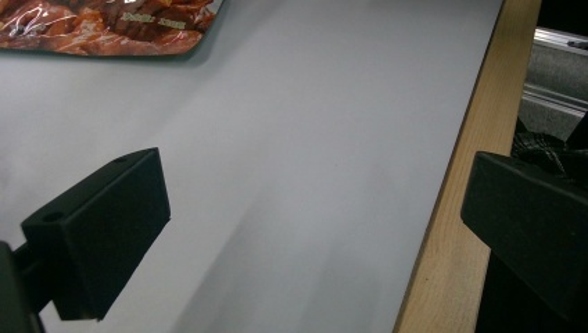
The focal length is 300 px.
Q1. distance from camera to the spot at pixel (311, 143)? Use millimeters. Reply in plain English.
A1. Looking through the camera, the spot at pixel (311, 143) is about 161 mm away.

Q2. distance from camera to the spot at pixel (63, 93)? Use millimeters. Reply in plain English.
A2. Looking through the camera, the spot at pixel (63, 93) is about 181 mm away.

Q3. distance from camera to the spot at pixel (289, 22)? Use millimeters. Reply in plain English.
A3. Looking through the camera, the spot at pixel (289, 22) is about 222 mm away.

